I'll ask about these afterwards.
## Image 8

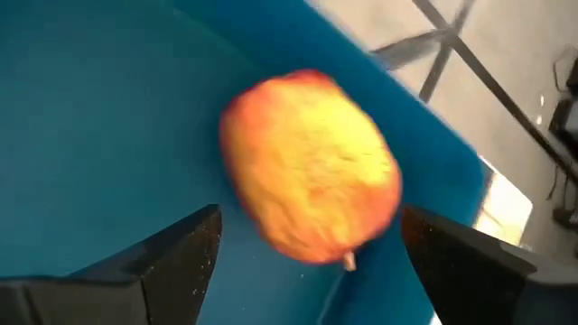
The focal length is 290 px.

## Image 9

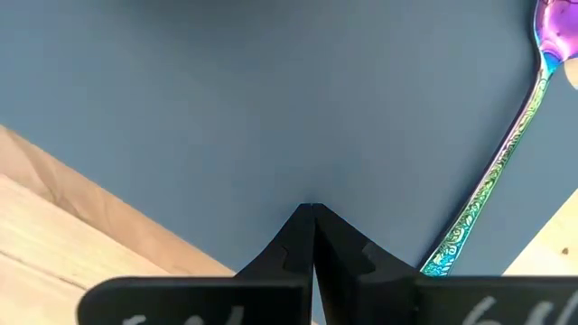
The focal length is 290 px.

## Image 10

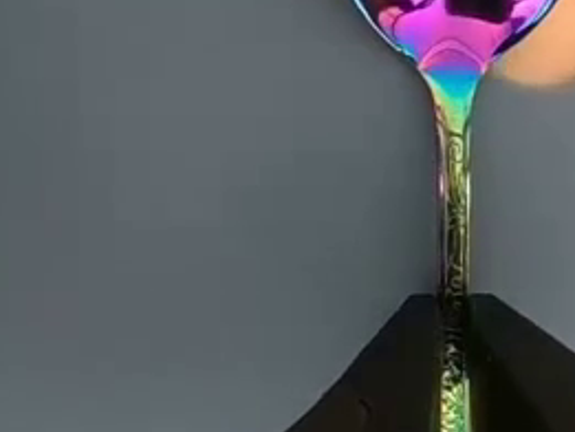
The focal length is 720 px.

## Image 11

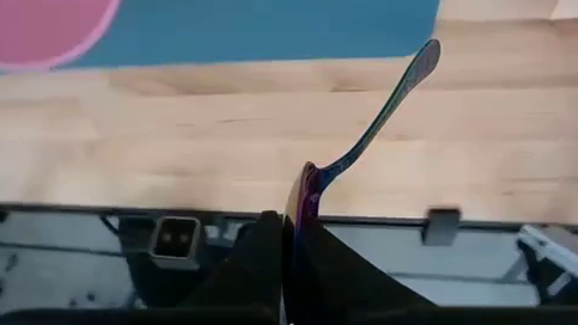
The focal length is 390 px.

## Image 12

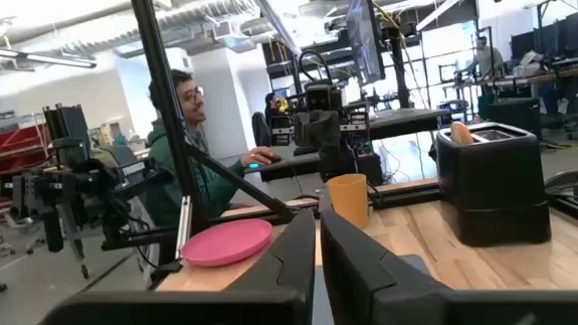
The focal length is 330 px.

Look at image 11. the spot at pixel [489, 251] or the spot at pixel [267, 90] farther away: spot at pixel [489, 251]
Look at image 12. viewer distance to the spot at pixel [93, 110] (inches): 155
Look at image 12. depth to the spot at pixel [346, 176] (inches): 28
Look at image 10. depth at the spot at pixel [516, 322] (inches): 4
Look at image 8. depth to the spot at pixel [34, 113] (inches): 5
